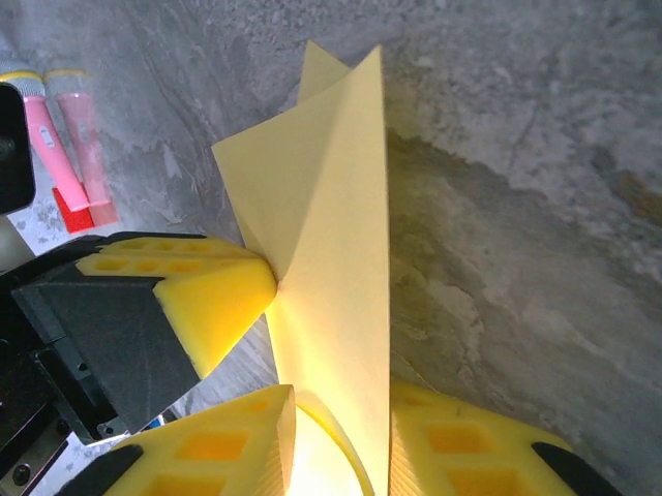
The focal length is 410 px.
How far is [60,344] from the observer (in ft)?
0.422

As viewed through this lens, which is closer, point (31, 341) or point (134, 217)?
point (31, 341)

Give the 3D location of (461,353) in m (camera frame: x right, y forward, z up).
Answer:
(0.028, 0.088, -0.023)

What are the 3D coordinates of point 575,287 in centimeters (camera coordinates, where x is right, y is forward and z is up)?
(3.9, 6.4, -0.6)

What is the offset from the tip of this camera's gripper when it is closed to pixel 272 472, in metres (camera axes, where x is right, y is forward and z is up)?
(-0.011, -0.027, -0.001)

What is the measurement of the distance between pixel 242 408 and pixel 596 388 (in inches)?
2.46

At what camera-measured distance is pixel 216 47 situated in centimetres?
12.8

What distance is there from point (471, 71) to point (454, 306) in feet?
0.150

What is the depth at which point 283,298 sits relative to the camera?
0.140 m

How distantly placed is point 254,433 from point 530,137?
6.6cm

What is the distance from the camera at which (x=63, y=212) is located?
0.496 m

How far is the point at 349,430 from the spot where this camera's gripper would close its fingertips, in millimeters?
41

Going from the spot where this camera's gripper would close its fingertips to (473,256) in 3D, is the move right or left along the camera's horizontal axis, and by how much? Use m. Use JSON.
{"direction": "right", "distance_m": 0.026}

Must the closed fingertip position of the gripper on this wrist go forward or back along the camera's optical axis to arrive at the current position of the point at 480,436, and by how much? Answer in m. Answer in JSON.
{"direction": "back", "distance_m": 0.024}

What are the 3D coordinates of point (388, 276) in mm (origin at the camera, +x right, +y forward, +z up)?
(13, 96, -7)

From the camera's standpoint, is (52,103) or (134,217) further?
(52,103)

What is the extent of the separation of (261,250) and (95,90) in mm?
223

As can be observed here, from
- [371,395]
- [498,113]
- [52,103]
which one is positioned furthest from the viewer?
[52,103]

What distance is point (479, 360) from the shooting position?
0.084 m

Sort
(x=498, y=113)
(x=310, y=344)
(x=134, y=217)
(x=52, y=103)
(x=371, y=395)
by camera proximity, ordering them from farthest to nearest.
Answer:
1. (x=52, y=103)
2. (x=134, y=217)
3. (x=310, y=344)
4. (x=371, y=395)
5. (x=498, y=113)

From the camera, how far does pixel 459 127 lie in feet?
0.232

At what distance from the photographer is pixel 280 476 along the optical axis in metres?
0.074

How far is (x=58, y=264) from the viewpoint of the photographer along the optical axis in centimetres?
14.0

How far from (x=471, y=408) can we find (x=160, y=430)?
0.184 ft

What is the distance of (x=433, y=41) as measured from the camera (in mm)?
69

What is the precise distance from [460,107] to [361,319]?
0.193 ft
